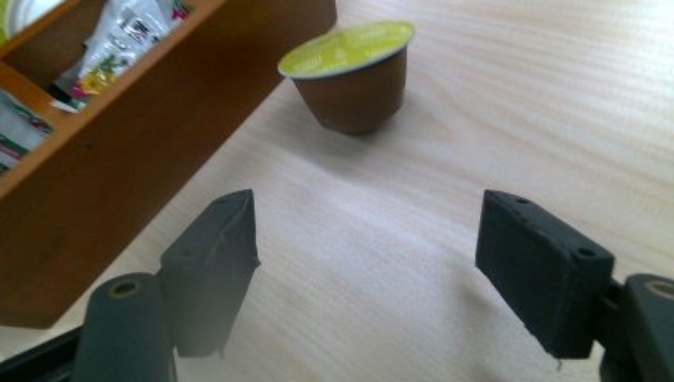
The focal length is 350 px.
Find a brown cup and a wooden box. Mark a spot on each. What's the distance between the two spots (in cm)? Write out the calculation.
Brown cup: pixel (352, 99), depth ~ 12.3 cm
Wooden box: pixel (89, 187), depth ~ 11.6 cm
Offset across the image ~ 9.4 cm
Depth offset = 12.3 - 11.6 = 0.7 cm
Straight-line distance = sqrt(offset across the image**2 + depth offset**2) = sqrt(9.4**2 + 0.7**2) = 9.4 cm
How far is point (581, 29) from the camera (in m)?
0.162
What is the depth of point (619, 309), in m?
0.060
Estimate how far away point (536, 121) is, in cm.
14.3
